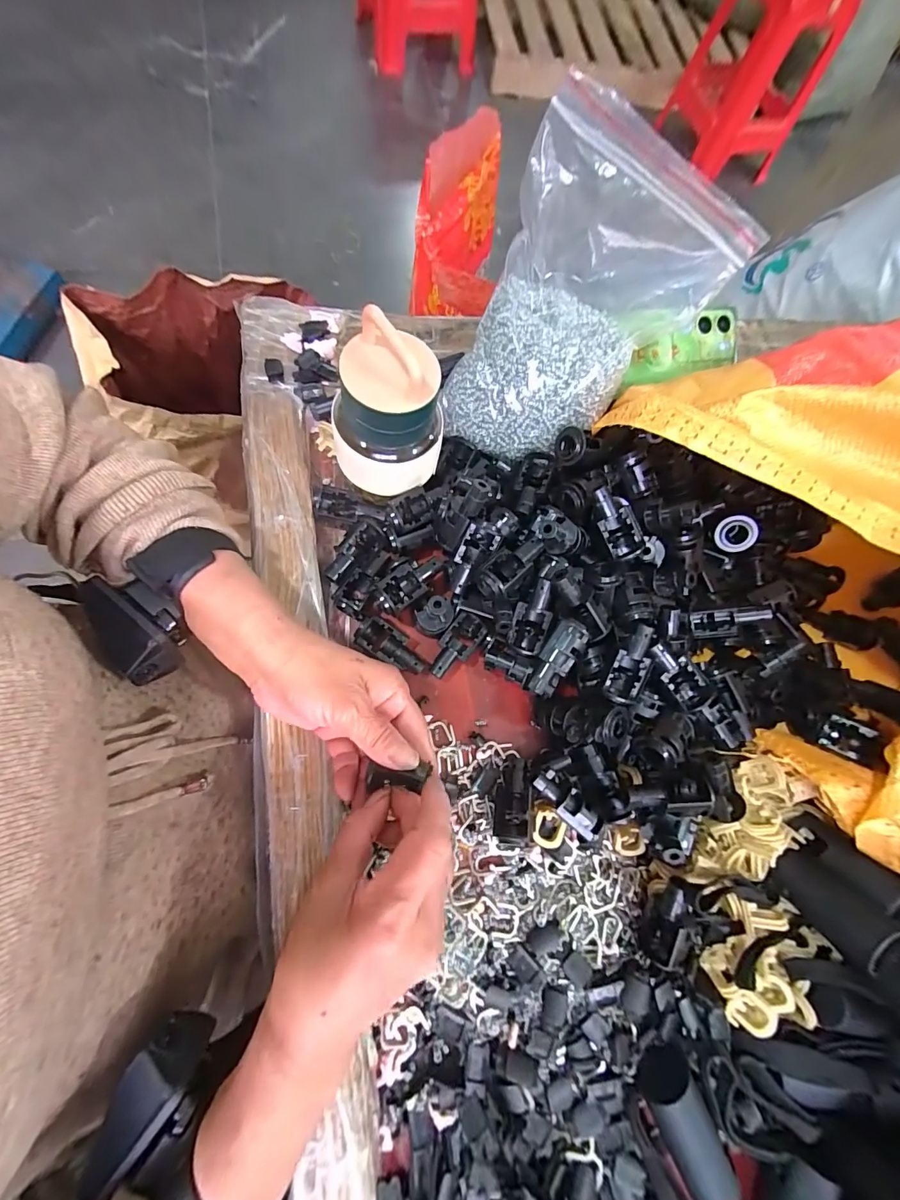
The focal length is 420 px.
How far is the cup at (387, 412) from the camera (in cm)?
27.8
